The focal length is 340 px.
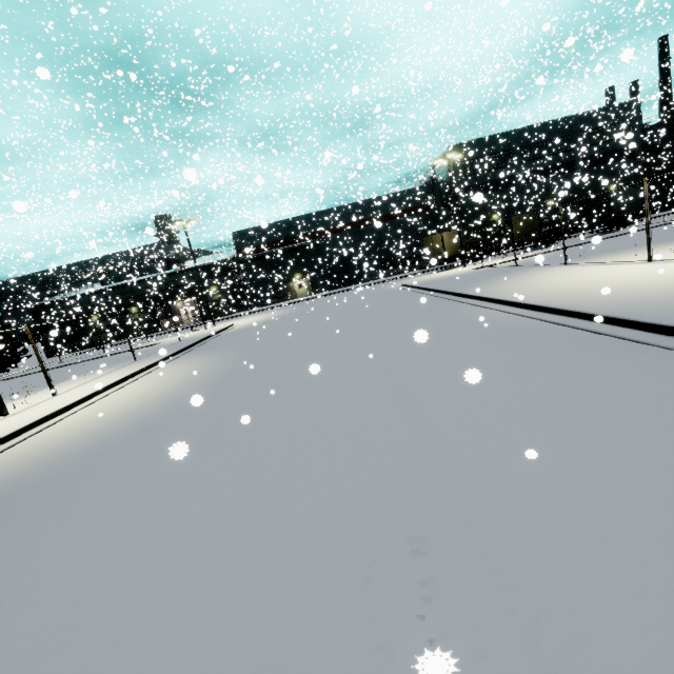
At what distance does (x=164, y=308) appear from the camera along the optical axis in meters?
50.5

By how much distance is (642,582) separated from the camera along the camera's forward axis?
2258 mm

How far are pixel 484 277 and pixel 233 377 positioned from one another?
15.5 meters

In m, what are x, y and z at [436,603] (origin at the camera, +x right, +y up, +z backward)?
(0.72, -1.93, -2.44)

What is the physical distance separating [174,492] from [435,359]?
580 cm

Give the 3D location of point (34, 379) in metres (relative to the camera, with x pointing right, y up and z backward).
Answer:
(-21.67, -3.05, -24.12)

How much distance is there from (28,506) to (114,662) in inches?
172

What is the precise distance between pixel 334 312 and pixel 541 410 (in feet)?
60.2

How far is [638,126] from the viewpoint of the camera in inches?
1751

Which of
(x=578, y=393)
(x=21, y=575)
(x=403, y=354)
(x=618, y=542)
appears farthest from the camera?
(x=403, y=354)

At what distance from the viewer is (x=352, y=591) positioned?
2.68 meters

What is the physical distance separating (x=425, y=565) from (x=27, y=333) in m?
16.9

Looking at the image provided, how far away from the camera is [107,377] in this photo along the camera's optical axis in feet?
51.1

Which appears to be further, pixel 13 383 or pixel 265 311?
pixel 265 311

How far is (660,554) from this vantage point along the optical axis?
2414 millimetres

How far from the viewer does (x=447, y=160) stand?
3002cm

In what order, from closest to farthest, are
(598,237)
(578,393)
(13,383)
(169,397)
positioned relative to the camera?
1. (578,393)
2. (598,237)
3. (169,397)
4. (13,383)

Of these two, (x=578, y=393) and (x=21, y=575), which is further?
(x=578, y=393)

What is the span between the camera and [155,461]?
19.5ft

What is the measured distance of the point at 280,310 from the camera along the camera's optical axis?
36.7 metres

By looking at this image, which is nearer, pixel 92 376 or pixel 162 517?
pixel 162 517

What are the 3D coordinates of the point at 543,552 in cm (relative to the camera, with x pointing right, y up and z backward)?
(162, -168, -263)

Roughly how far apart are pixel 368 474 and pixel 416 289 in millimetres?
21254
